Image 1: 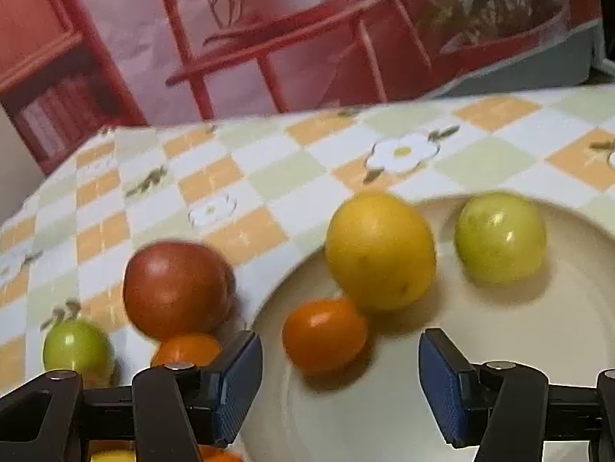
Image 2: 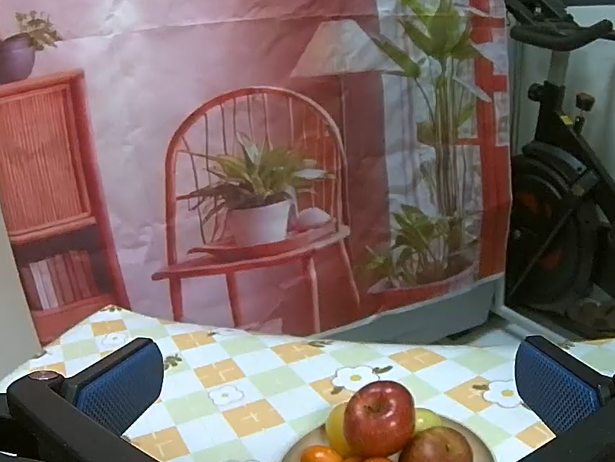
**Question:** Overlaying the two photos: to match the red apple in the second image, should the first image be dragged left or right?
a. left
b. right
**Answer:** b

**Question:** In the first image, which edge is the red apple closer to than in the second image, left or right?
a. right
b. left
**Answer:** b

